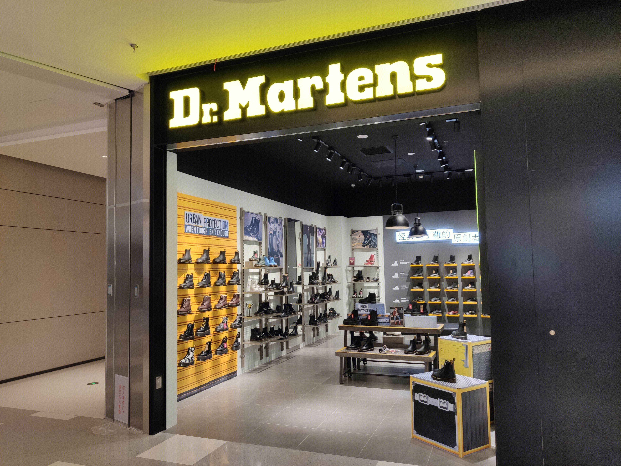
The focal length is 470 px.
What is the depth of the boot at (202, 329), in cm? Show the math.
Edges: (204, 317), (204, 336)
Real size ≈ 25.5 cm
Size in the image = 336 - 317 = 19 px
Distance from the camera = focal length * real size / size in the image = 470 * 25.5 / 19 = 630.8 cm
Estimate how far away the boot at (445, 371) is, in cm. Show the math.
Edges: (431, 375), (455, 375)
Real size ≈ 23.6 cm
Size in the image = 455 - 431 = 24 px
Distance from the camera = focal length * real size / size in the image = 470 * 23.6 / 24 = 462.2 cm
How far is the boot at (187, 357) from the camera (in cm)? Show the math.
Edges: (188, 347), (188, 366)
Real size ≈ 24.1 cm
Size in the image = 366 - 347 = 19 px
Distance from the camera = focal length * real size / size in the image = 470 * 24.1 / 19 = 596.2 cm
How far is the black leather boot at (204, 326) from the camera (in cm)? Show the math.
Edges: (203, 317), (203, 336)
Real size ≈ 25.3 cm
Size in the image = 336 - 317 = 19 px
Distance from the camera = focal length * real size / size in the image = 470 * 25.3 / 19 = 625.8 cm
